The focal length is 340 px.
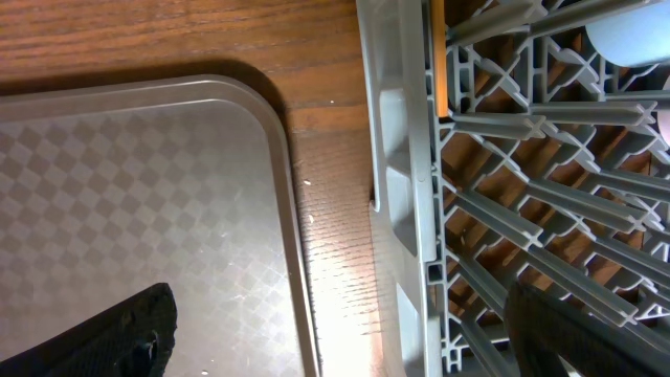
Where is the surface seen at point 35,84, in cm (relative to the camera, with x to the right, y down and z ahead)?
(-19.2, -6.7, 21.8)

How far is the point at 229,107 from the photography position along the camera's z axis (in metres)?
0.23

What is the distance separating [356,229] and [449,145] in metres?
0.09

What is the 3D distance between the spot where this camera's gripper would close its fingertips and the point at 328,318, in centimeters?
19.2

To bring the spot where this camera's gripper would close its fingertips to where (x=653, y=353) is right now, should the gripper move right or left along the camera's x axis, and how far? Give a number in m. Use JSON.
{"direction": "right", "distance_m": 0.055}

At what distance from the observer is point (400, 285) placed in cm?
19.4

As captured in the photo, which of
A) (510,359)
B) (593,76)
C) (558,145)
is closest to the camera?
(593,76)

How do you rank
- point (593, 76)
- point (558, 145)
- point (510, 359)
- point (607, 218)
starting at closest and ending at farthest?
point (607, 218)
point (593, 76)
point (558, 145)
point (510, 359)

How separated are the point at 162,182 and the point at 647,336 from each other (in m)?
0.35

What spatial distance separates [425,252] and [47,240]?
0.856 ft

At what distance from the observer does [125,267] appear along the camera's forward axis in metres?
0.25

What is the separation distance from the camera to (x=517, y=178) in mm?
247

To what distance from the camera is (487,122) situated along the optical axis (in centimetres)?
19.3

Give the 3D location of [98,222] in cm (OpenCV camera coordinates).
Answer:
(-16.6, 2.5, 24.0)

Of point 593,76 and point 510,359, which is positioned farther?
point 510,359

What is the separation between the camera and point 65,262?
24.5 centimetres

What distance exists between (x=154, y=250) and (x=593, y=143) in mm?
331

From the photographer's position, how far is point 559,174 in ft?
0.82

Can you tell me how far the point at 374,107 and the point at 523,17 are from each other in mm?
82

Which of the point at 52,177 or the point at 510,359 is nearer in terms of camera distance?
the point at 52,177

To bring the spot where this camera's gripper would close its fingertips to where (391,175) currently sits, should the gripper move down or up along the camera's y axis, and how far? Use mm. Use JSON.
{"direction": "up", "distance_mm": 41}

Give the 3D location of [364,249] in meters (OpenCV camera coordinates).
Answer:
(0.025, 0.048, 0.262)

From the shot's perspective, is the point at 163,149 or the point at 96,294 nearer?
the point at 163,149

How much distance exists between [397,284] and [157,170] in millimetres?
177

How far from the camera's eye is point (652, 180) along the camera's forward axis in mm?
204

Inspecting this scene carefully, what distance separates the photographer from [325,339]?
278 millimetres

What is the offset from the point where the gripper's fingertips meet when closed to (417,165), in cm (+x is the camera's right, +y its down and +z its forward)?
(3.6, -4.4, 4.8)
